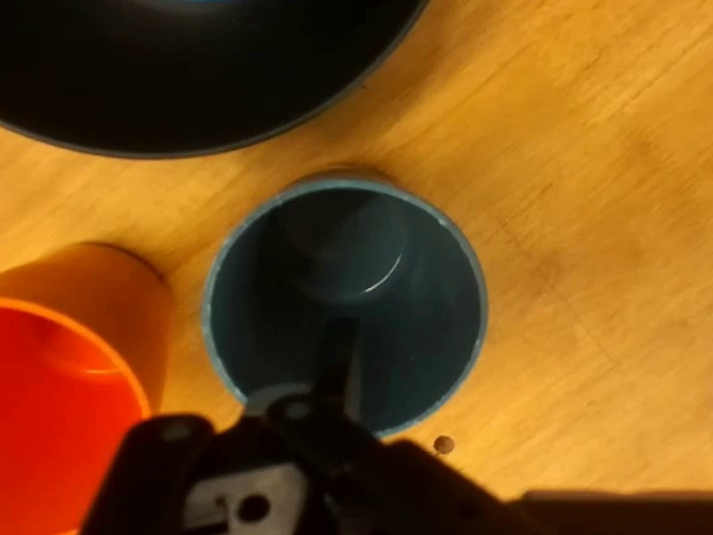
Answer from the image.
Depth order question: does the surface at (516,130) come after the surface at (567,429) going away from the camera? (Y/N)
N

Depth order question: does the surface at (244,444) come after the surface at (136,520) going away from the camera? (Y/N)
Y

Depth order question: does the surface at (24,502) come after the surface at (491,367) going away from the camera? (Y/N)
N

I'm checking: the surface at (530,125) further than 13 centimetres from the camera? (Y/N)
Y

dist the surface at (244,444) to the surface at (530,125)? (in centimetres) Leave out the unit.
18.0

